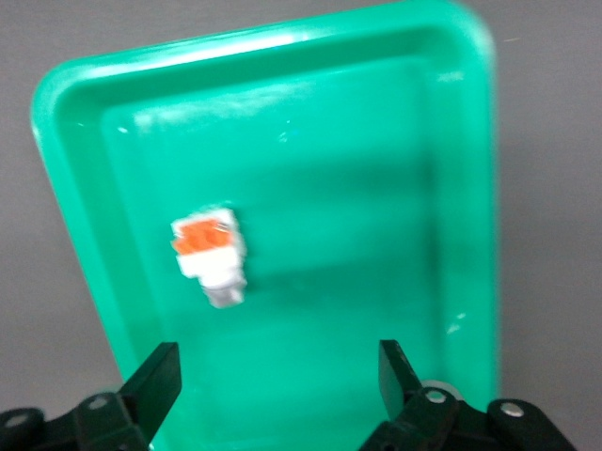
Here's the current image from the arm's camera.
Prompt: How far does the arm still need to advance before the fingertips are even with the smooth green tray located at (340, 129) (inches)? No need to be exact.
Response: 3

Prompt: Is the gripper to the left of the smooth green tray in the image? (Y/N)
Response: Y.

Prompt: How much up-down offset separates the smooth green tray from the TCP's approach line in the tool frame (inches)? No need to be exact.
Response: up 5

